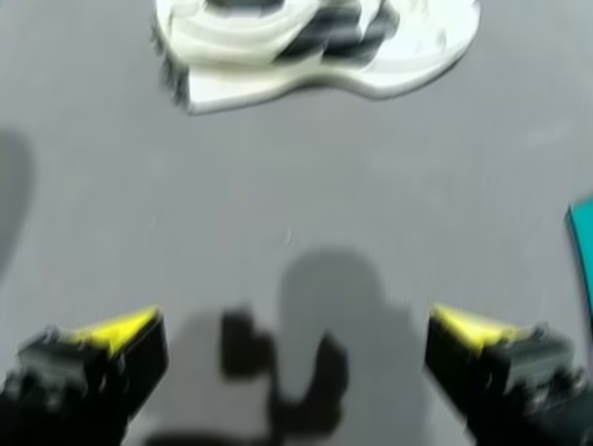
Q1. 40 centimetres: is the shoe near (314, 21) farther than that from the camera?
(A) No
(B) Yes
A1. (A) No

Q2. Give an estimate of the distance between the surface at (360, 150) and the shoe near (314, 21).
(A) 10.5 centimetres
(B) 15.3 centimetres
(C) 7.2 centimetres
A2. (A) 10.5 centimetres

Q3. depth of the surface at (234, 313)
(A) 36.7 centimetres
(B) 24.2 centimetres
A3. (B) 24.2 centimetres

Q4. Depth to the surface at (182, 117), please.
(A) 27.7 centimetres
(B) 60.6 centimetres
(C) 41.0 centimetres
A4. (A) 27.7 centimetres

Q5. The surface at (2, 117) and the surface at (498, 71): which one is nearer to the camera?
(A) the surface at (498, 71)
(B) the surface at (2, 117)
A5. (B) the surface at (2, 117)

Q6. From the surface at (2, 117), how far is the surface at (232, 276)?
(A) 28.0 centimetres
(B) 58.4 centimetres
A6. (A) 28.0 centimetres

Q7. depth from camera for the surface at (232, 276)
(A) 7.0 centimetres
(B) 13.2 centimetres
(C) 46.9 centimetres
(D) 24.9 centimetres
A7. (D) 24.9 centimetres

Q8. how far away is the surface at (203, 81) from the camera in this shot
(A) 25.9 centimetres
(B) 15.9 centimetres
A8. (A) 25.9 centimetres

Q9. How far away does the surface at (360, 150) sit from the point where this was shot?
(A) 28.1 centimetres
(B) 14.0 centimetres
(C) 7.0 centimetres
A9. (A) 28.1 centimetres

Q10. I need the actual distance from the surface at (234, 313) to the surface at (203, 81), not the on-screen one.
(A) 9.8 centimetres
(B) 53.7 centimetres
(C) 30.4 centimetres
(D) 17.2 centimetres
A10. (D) 17.2 centimetres

